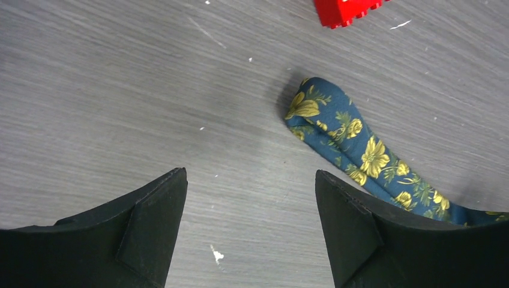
the fabric at (326,123) forward distance from tips along the gripper's axis:
0.065 meters
the fabric at (326,123) left or right of hand:
Right
